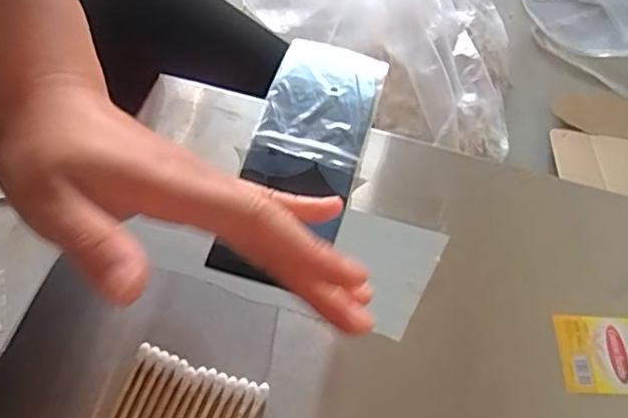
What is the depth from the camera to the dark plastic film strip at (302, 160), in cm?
33.7
